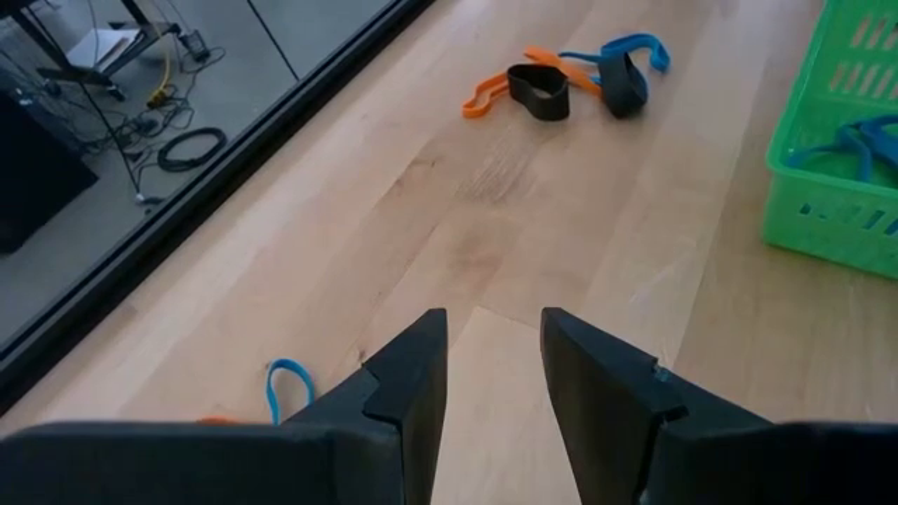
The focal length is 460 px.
Please report the left/right offset of the green basket located at <831, 215> from the gripper. In cm, please.
right by 14.4
How much does the wrist need to advance for the fingertips to be even with the green basket located at <831, 215>? In cm, please. Number only.
8.3
